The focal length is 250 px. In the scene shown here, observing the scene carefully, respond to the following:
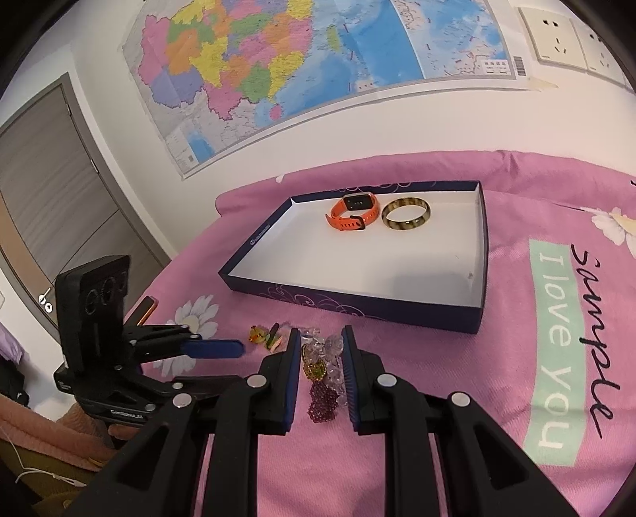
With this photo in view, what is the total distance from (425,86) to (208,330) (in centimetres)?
43.9

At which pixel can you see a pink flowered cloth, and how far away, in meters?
(517, 358), 0.119 meters

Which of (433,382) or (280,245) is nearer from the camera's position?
(433,382)

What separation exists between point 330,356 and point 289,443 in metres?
0.082

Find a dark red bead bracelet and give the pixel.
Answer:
[321, 401]

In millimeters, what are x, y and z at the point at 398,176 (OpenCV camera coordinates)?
(125, -156, 350)

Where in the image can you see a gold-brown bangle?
(405,215)

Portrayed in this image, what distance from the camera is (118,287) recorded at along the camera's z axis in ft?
0.508

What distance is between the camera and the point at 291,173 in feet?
1.577

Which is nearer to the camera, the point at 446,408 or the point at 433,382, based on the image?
the point at 446,408

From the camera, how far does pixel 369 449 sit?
0.124 meters

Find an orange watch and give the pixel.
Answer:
(351,215)

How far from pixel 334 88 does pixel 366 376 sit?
0.404 meters

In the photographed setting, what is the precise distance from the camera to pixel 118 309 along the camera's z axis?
0.158 metres

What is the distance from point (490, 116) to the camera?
219 mm

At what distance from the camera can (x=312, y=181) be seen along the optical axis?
44.9cm

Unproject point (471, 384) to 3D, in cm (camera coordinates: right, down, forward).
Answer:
(10.0, 7.1, 12.6)

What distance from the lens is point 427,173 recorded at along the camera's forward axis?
319mm

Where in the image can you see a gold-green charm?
(315, 371)

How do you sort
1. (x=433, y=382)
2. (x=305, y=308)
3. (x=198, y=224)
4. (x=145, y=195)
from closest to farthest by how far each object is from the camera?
(x=433, y=382), (x=305, y=308), (x=198, y=224), (x=145, y=195)

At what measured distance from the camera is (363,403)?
0.073 meters

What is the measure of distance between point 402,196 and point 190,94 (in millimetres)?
571

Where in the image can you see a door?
(52, 198)
